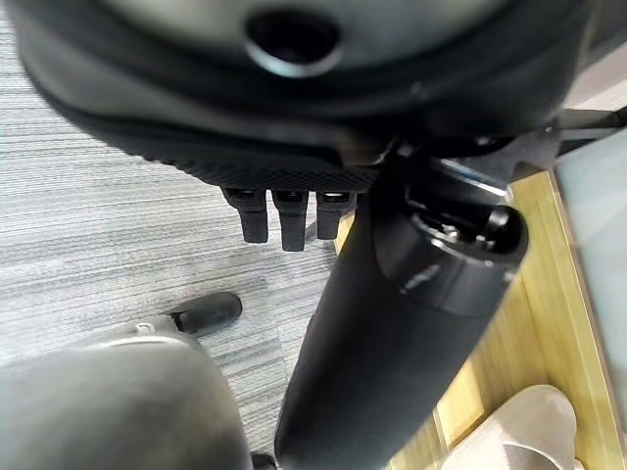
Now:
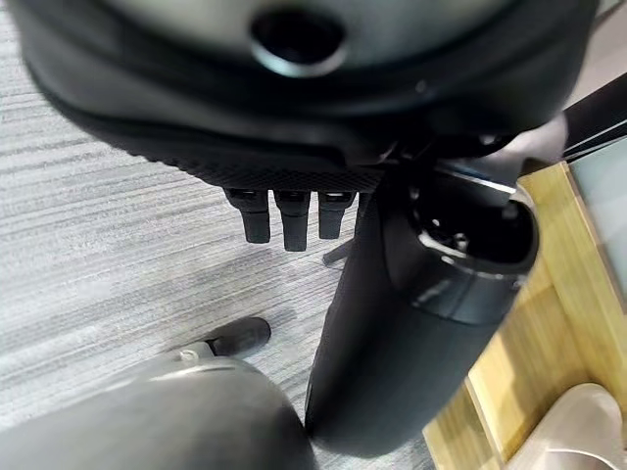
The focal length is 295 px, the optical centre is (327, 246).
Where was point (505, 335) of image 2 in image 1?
hidden
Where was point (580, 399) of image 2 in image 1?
[535, 398]
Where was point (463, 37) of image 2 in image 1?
on the gripper
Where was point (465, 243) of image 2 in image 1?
on the gripper
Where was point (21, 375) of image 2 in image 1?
out of view
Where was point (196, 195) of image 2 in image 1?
hidden
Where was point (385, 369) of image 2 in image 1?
on the gripper
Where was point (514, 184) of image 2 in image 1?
on the gripper
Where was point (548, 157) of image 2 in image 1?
on the gripper
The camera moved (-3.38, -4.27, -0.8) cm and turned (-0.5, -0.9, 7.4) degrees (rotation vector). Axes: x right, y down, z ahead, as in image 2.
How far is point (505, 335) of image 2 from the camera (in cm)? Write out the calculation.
Match in image 1: hidden, so can't triangulate
Depth by eye: about 36.1 cm
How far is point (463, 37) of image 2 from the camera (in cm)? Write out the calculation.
Match in image 1: it moves with the camera, so can't triangulate
Depth by eye: about 4.1 cm
